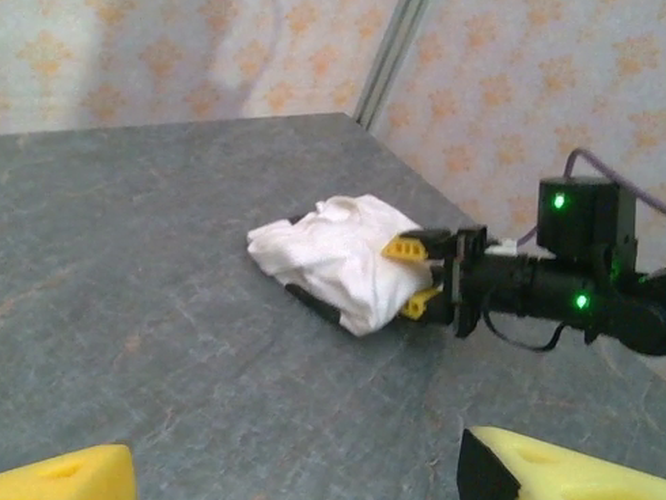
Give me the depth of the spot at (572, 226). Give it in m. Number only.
0.446
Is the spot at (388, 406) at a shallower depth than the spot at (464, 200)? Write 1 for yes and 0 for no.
1
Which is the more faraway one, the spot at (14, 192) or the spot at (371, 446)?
spot at (14, 192)
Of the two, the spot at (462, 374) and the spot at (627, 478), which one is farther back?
spot at (462, 374)
